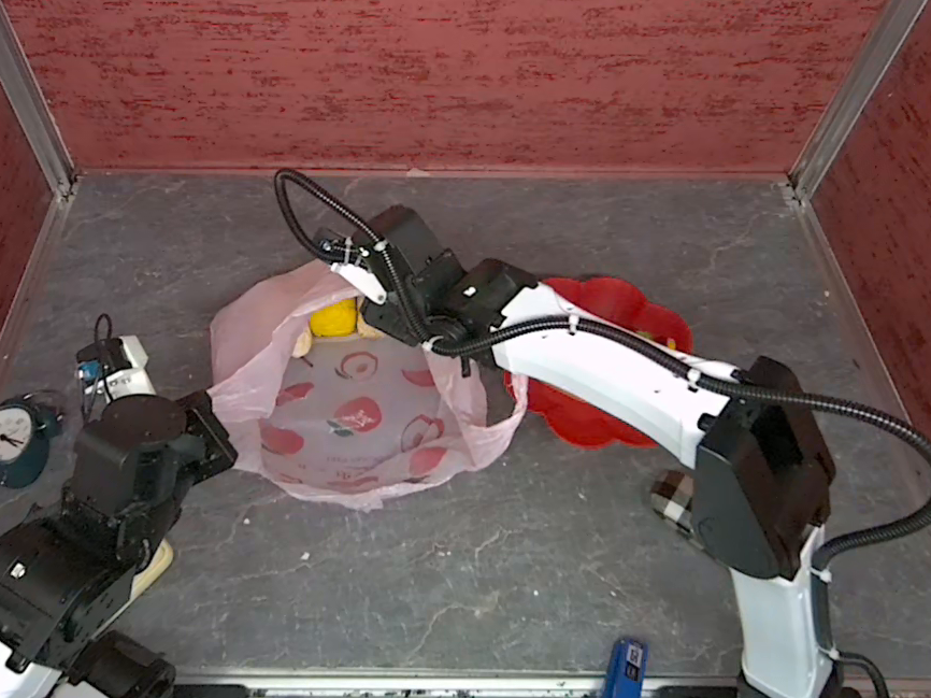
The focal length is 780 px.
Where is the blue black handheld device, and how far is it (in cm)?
(630, 657), 76.7 cm
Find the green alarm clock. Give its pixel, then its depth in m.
(0, 439), 0.897 m
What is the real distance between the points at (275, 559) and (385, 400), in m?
0.223
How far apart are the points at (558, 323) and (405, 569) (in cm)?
41.8
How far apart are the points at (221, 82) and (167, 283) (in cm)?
30.1
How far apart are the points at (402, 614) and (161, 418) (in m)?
0.424
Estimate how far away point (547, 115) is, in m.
1.177
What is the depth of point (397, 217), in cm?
67.7
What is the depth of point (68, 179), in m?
1.260
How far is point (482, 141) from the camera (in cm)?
122.1
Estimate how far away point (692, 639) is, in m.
0.816
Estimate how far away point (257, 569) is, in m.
0.855
